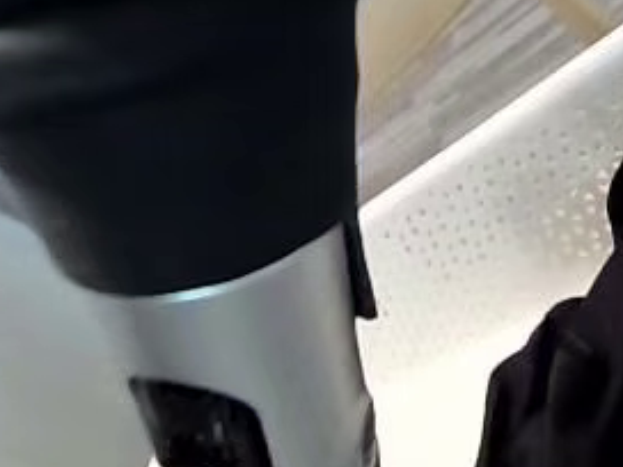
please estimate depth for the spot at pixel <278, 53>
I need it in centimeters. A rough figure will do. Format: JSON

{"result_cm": 6}

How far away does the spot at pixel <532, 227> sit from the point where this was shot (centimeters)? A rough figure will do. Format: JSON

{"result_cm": 36}

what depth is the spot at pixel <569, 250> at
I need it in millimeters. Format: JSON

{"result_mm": 362}

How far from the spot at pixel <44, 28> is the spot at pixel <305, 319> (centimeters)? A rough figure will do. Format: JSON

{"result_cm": 4}

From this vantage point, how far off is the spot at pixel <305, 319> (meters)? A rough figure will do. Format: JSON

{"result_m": 0.08}

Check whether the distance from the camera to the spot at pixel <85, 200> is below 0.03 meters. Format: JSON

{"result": false}

